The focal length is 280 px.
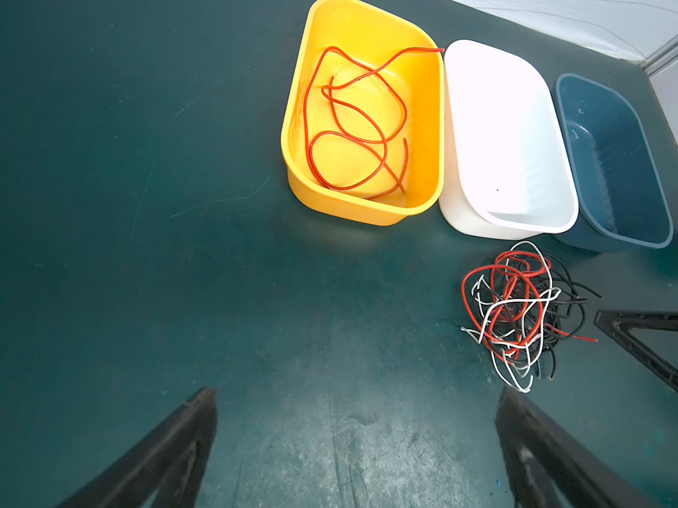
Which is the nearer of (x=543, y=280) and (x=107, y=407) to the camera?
(x=107, y=407)

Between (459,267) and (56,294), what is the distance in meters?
0.385

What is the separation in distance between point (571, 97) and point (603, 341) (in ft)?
1.129

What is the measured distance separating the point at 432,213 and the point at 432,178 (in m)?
0.065

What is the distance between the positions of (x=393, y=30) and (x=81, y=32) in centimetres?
34.1

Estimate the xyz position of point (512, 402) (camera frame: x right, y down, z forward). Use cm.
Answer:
(5.5, 4.4, 8.8)

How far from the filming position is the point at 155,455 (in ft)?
0.232

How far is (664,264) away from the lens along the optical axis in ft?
1.401

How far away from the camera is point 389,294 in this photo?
0.307 metres

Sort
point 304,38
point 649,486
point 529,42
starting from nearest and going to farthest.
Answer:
1. point 304,38
2. point 649,486
3. point 529,42

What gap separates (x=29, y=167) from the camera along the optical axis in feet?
0.862

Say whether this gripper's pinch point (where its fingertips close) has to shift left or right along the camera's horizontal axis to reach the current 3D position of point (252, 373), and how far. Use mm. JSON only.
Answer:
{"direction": "left", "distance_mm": 80}

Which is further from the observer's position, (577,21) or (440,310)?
(577,21)

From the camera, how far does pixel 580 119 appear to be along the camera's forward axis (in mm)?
448

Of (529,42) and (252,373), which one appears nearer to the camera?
(252,373)

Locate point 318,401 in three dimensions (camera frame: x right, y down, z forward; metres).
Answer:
(-0.018, 0.125, 0.265)

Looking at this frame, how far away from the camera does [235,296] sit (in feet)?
0.893

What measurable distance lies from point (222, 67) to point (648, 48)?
0.898 m

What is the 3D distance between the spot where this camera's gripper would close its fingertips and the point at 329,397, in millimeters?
188

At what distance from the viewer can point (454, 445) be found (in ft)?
0.922

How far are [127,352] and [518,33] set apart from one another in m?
0.739

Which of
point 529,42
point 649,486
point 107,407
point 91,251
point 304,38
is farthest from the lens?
point 529,42

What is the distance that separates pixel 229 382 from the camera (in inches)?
9.97

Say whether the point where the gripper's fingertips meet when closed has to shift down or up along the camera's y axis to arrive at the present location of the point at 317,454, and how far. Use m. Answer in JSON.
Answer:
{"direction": "down", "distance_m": 0.114}

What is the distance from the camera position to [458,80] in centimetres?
39.5

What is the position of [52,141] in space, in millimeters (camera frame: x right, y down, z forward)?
(-261, -97, 273)

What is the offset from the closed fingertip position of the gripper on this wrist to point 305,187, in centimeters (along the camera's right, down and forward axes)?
(-3.4, -10.3, 15.6)
